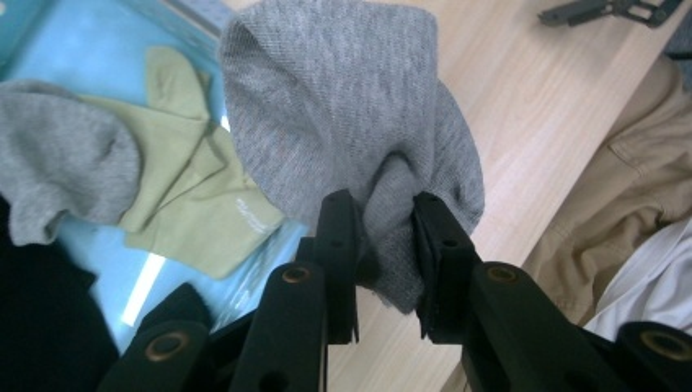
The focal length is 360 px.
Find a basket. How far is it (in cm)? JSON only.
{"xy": [51, 33], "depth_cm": 21.2}
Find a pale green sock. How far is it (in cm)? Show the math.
Pixel: (196, 196)
Edge pixels: (139, 107), (227, 274)
Span in pixels = sqrt((227 - 139)^2 + (274 - 107)^2) = 189 px
Physical span: about 11.8 cm
Distance = focal length * physical span / span in pixels = 360 * 11.8 / 189 = 22.5 cm
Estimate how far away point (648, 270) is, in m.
0.34
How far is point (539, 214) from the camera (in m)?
0.28
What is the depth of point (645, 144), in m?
0.35
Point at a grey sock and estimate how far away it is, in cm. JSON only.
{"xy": [343, 123], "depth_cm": 9.7}
